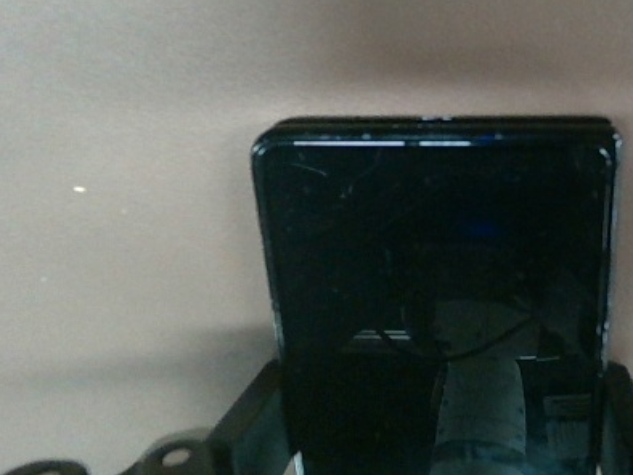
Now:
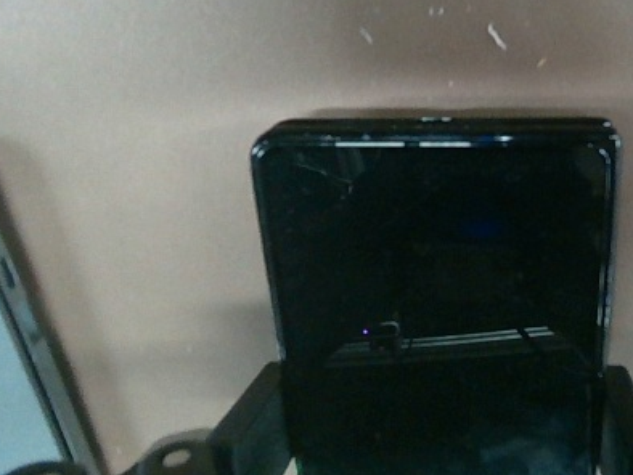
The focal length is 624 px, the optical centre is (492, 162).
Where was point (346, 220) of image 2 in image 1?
moved
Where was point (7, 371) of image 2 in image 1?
out of view
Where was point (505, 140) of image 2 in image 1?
moved
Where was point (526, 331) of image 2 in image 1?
moved
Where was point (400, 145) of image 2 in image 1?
moved
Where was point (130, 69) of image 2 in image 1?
out of view
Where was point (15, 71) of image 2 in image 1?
out of view
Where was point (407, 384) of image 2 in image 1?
moved
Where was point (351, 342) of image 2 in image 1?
moved
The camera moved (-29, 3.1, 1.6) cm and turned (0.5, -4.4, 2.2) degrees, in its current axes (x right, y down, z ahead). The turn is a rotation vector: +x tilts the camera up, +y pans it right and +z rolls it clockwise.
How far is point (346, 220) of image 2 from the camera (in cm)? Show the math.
In image 1: it moved, so can't triangulate
Depth: about 12.3 cm
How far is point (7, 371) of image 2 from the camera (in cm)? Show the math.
In image 1: out of view, so can't triangulate
Depth: about 16.1 cm
